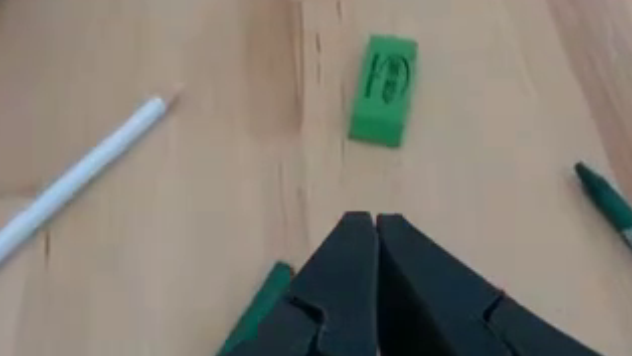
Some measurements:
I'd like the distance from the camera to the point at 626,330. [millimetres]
204 millimetres

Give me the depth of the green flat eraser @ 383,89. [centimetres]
24.6 centimetres

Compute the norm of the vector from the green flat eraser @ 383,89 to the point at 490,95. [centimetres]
4.3 centimetres

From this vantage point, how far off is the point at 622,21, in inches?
10.8 inches

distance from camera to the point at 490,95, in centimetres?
25.3 centimetres

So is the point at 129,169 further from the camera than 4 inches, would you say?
yes

